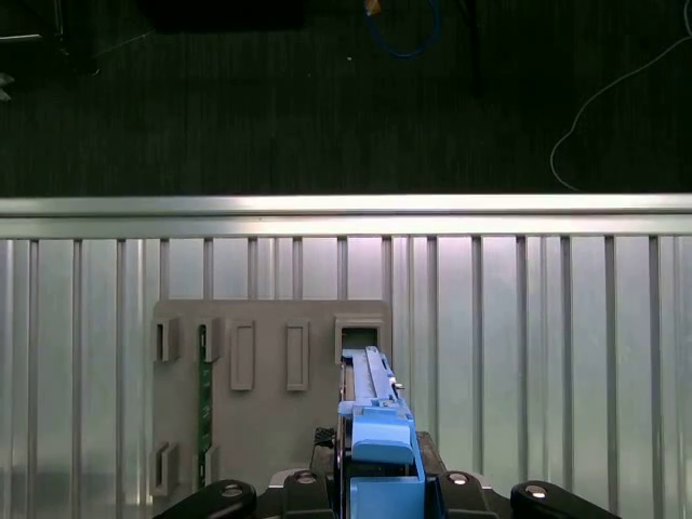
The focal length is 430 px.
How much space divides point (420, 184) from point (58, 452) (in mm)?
1001

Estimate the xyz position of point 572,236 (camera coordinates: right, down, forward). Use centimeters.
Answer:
(20.2, -2.6, 37.9)

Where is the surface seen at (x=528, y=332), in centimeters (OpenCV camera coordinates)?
(16.1, 6.0, 37.9)

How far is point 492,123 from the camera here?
118.4 cm

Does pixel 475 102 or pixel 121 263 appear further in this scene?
pixel 475 102

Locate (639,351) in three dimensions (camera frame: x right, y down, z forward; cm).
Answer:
(26.2, 7.8, 37.8)

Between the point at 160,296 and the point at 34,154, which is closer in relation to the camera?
the point at 160,296

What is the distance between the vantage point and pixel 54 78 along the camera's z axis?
3.896 feet

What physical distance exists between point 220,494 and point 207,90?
1260 mm

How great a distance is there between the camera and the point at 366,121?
46.42 inches

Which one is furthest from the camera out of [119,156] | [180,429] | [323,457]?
[119,156]

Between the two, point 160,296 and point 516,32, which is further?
point 516,32

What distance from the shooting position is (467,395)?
0.38 meters

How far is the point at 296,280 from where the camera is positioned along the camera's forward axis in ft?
1.24

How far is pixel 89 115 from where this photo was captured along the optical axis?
1.18 meters

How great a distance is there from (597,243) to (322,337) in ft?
0.85

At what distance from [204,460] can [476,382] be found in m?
0.24

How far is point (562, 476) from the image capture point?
376 mm

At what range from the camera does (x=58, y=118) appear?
118.4cm

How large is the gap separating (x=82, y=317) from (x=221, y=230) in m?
0.15

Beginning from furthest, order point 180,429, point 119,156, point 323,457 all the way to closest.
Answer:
point 119,156 > point 180,429 > point 323,457

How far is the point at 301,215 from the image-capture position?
380mm

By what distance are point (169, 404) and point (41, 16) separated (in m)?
1.33
